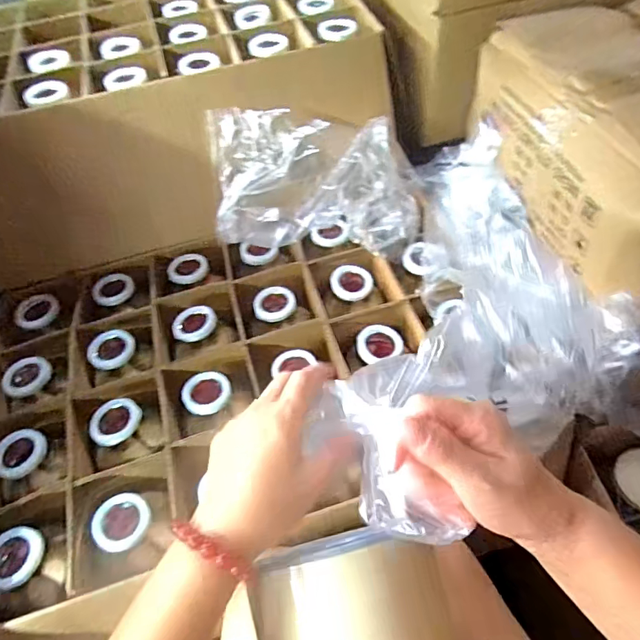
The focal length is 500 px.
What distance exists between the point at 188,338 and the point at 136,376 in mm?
89

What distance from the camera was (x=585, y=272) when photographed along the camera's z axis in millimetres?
614

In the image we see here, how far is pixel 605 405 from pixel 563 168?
0.984 feet

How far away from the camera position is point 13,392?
0.61m

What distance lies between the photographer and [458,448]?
0.26m

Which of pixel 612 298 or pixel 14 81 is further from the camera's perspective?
pixel 14 81

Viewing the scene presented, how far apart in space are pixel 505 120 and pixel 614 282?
278 mm

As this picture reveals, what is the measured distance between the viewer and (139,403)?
601 millimetres

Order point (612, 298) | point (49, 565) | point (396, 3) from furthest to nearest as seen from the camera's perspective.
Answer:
point (396, 3) → point (612, 298) → point (49, 565)

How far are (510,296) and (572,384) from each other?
0.08m

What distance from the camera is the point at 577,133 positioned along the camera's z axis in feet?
1.90

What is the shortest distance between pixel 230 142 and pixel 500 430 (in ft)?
1.95

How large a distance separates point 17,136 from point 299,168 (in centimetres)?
38.5

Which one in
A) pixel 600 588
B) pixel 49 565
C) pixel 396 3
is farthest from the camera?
pixel 396 3

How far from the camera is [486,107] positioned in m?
0.73

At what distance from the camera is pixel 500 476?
267 mm

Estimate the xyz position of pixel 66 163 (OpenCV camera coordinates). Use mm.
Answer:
(-368, -228, 721)

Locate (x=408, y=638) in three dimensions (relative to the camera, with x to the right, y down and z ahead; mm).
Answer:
(56, 202, 314)

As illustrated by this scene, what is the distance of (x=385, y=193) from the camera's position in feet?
2.51

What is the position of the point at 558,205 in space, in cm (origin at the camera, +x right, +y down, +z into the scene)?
(29.6, -14.2, 61.6)

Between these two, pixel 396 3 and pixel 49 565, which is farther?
pixel 396 3

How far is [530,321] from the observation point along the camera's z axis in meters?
0.40

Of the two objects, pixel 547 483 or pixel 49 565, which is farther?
pixel 49 565
